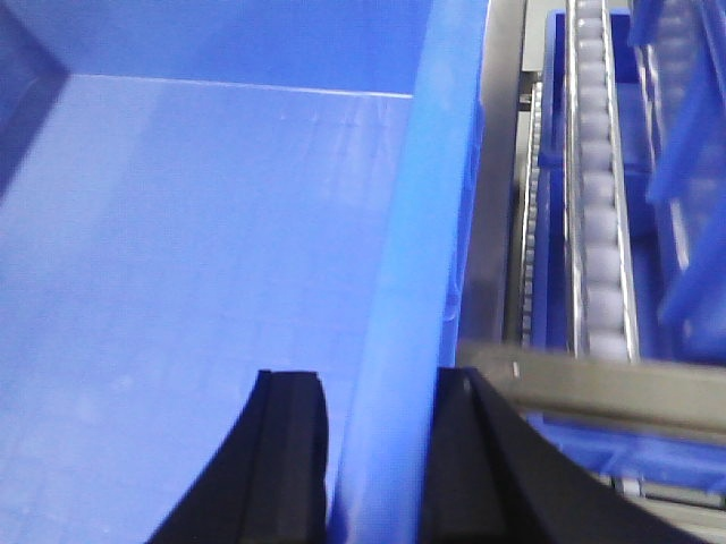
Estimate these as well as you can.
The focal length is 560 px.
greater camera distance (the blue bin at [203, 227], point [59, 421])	The blue bin at [203, 227]
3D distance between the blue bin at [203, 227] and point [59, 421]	12 centimetres
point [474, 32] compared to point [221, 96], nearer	Point [474, 32]
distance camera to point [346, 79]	34 centimetres
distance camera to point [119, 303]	29 centimetres
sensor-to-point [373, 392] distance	11 centimetres
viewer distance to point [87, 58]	38 centimetres
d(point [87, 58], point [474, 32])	30 centimetres
